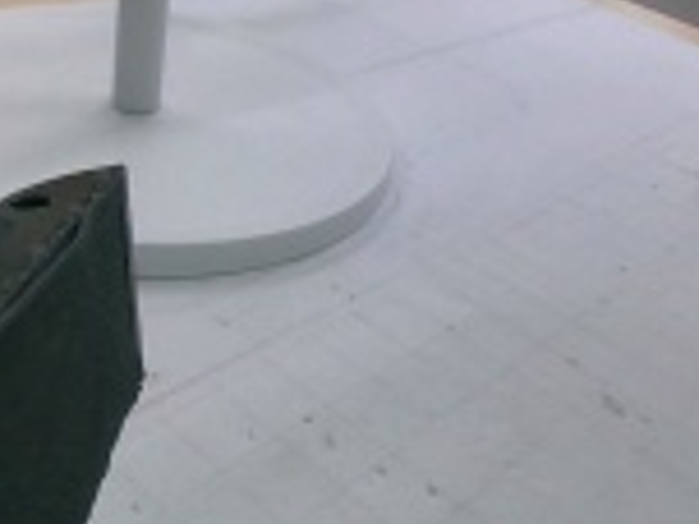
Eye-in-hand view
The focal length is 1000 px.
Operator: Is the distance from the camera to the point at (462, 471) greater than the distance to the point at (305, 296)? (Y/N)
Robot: N.
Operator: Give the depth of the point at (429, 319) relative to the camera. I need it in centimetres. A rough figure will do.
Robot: The camera sees the point at (429, 319) at a depth of 33 cm.
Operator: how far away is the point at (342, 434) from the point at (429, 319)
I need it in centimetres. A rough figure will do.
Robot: Measured point to point, the point at (429, 319) and the point at (342, 434) are 7 cm apart.
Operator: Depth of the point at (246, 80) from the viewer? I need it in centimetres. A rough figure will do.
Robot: The distance between the camera and the point at (246, 80) comes out to 44 cm.
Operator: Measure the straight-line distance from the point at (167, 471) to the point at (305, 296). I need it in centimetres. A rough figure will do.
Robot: The Euclidean distance from the point at (167, 471) to the point at (305, 296) measures 9 cm.
